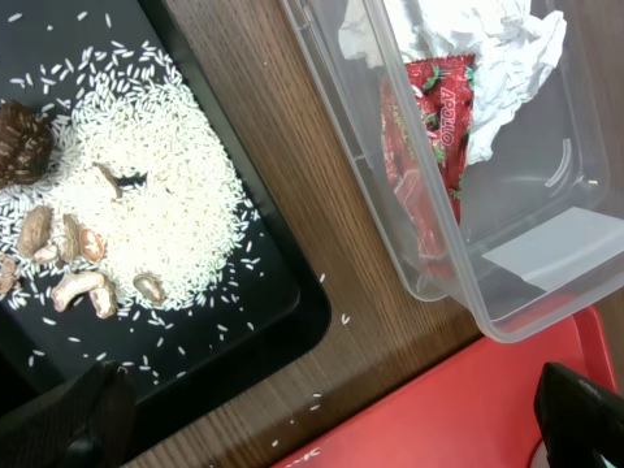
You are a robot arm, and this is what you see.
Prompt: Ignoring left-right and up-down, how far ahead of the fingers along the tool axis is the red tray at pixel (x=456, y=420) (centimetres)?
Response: 17.3 centimetres

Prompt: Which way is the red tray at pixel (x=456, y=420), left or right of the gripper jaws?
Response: right

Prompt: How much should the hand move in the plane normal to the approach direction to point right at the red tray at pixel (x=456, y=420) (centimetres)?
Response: right: 10.0 centimetres, then down: 21.7 centimetres

